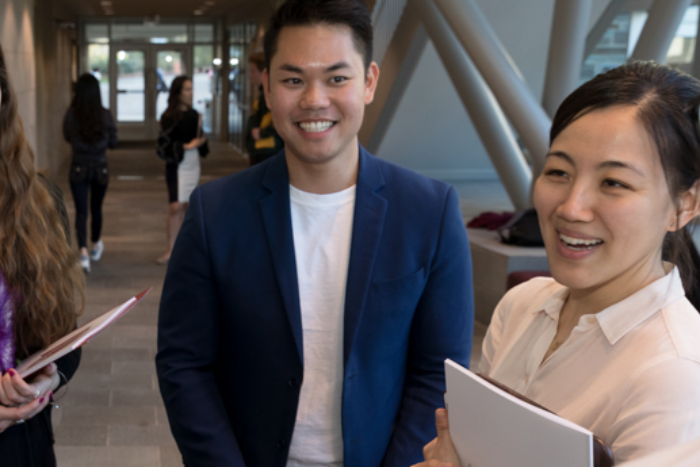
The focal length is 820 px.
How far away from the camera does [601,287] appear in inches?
57.7

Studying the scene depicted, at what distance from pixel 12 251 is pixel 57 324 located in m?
0.22

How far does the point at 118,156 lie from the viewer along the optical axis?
22.7m

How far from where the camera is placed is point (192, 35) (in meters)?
29.2

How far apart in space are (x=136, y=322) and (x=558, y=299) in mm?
5779

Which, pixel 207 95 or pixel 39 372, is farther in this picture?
pixel 207 95

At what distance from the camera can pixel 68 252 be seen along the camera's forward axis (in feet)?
7.13

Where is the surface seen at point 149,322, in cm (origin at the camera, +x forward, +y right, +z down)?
(687, -170, 76)

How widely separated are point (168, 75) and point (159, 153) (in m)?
21.0

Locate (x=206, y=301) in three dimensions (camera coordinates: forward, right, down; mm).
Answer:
(1853, -327, 154)

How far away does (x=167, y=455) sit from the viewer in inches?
170

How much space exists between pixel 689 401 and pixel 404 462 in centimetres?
77

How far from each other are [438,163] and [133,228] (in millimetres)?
5877

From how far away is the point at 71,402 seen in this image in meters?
4.95

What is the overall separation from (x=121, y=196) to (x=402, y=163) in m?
4.95

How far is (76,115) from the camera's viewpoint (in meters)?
8.45

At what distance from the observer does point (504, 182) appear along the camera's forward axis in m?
8.54

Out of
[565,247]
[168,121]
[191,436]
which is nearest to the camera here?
[565,247]

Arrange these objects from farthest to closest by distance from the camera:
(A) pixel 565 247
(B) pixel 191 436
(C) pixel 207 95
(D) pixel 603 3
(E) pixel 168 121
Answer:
(C) pixel 207 95, (D) pixel 603 3, (E) pixel 168 121, (B) pixel 191 436, (A) pixel 565 247

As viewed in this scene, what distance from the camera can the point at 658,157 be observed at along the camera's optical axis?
1.38 metres

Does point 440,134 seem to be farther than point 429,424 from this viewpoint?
Yes

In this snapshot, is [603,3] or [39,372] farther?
[603,3]

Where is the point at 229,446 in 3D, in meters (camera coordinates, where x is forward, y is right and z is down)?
(1.79, -0.27, 0.47)
